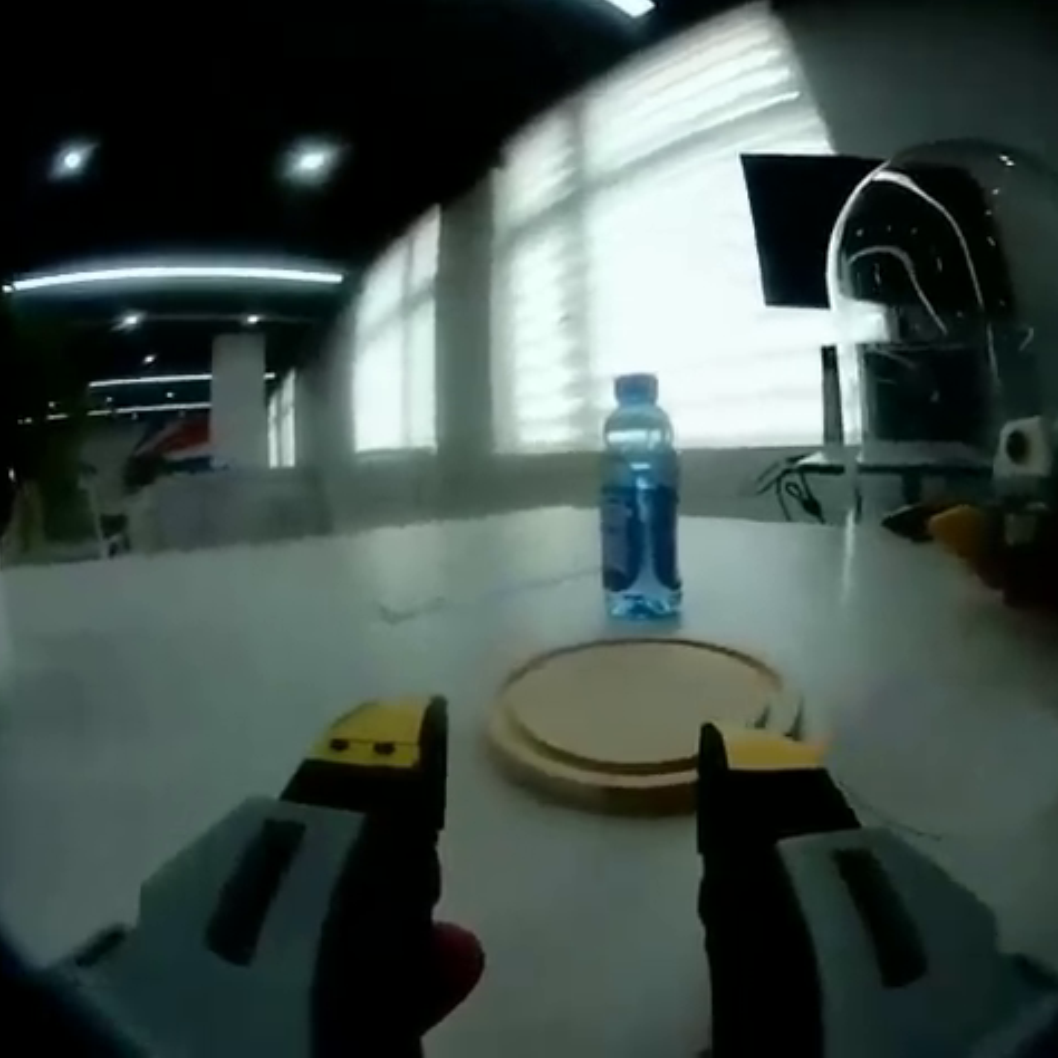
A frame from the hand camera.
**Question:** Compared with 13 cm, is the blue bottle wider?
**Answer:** No

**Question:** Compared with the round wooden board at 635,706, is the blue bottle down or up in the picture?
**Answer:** up

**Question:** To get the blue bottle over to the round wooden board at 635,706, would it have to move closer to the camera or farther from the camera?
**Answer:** closer

